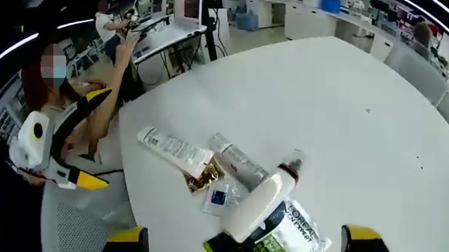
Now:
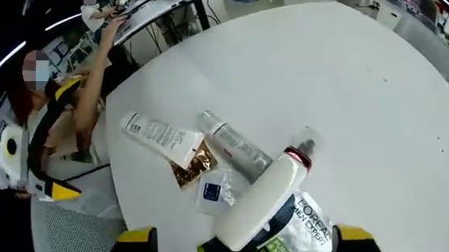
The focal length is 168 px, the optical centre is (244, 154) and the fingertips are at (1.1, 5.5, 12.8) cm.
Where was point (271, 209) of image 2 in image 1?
[267, 209]
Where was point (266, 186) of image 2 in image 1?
[261, 193]
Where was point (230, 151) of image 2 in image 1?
[236, 166]
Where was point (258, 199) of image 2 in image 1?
[255, 204]
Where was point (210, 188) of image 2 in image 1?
[217, 194]
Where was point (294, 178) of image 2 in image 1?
[284, 188]
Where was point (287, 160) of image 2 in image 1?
[280, 174]
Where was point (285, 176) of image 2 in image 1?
[277, 186]
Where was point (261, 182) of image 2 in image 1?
[257, 190]
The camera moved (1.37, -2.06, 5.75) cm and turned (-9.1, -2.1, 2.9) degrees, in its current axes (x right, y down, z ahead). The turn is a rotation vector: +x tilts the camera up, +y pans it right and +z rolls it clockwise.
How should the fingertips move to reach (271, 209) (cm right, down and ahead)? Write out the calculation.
Same point in image 1: (267, 209)
Lens distortion: small
Without the rotation = (267, 209) rotated by (9.1, 2.1, -2.9) degrees = (274, 180)
Disparity in y = 180 - 209 = -29 px
Pixels from centre = 180 - 154 = 26 px
Depth = (focal length × move down - pixels from centre × move ahead) / disparity = (168 × (-2.06) - 26 × 5.75) / (-29) = (-346.08 - 149.5) / (-29) = -495.58 / (-29) = 17.1 cm
Right of the camera ≈ 2.9 cm
Down from the camera ≈ 5.9 cm
Offset = (right, down, depth) - fingertips = (2.9, 5.9, 17.1) - (1.1, 5.5, 12.8) = (1.8, 0.4, 4.3) cm
Between the fingers? no
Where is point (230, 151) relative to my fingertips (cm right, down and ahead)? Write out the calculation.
Same point in image 1: (236, 166)
Lens distortion: small
Without the rotation = (236, 166) rotated by (9.1, 2.1, -2.9) degrees = (242, 140)
Disparity in x = 242 - 230 = 12 px
Pixels from centre = 242 - 244 = -2 px
Depth = (focal length × move right - pixels from centre × move ahead) / disparity = (168 × 1.37 - (-2) × 5.75) / 12 = (230.16 - (-11.5)) / 12 = 241.66 / 12 = 20.1 cm
Right of the camera = (x - centre x) × depth / focal length = (230 - 244) × 20.1 / 168 = -1.7 cm
Down from the camera = (y - centre y) × depth / focal length = (151 - 154) × 20.1 / 168 = -0.4 cm
Offset = (right, down, depth) - fingertips = (-1.7, -0.4, 20.1) - (1.1, 5.5, 12.8) = (-2.8, -5.9, 7.3) cm
Between the fingers? no
